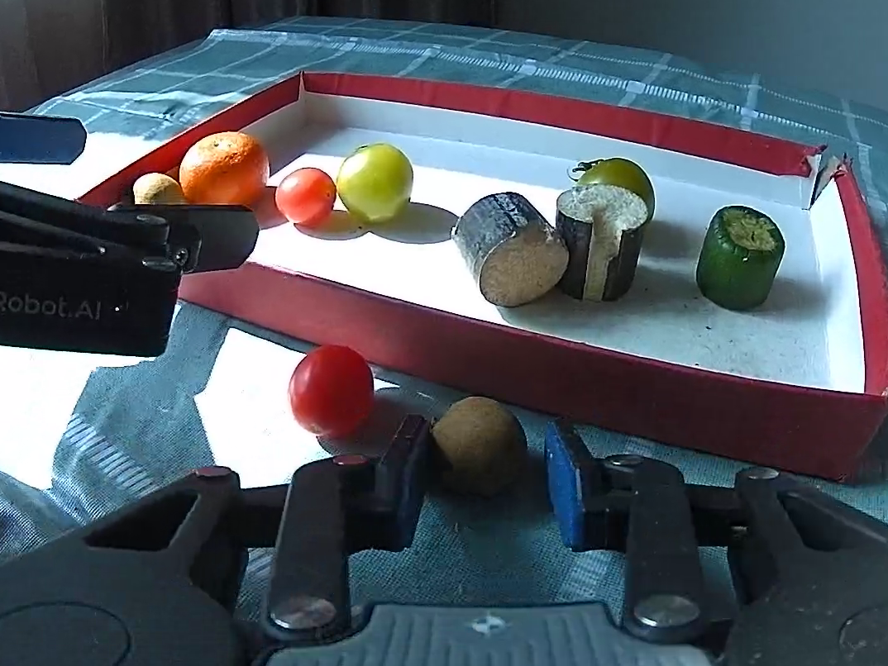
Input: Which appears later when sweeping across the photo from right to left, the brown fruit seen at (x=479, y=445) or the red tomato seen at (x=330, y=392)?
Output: The red tomato
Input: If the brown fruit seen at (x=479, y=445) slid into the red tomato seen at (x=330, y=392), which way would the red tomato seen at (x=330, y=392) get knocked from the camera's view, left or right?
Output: Left
